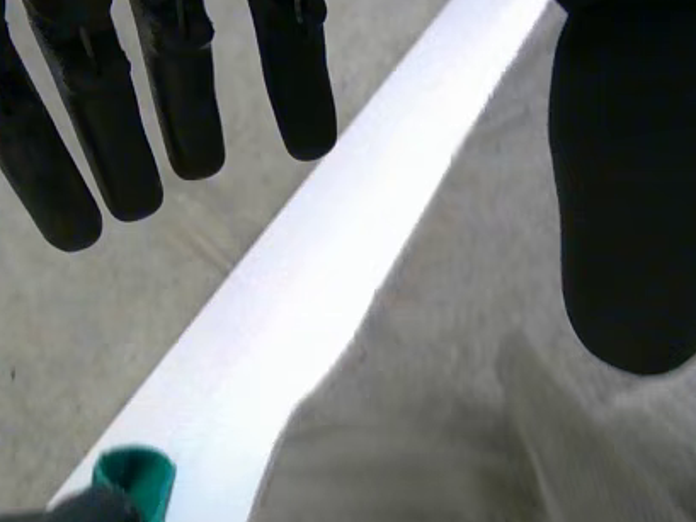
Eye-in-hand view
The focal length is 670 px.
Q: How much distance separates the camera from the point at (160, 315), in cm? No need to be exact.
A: 64
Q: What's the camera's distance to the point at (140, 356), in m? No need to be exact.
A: 0.63
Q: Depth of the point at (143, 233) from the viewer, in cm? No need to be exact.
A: 63
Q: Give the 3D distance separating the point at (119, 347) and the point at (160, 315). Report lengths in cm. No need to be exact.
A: 5
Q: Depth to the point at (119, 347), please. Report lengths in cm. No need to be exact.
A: 62
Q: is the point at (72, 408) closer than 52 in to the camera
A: yes
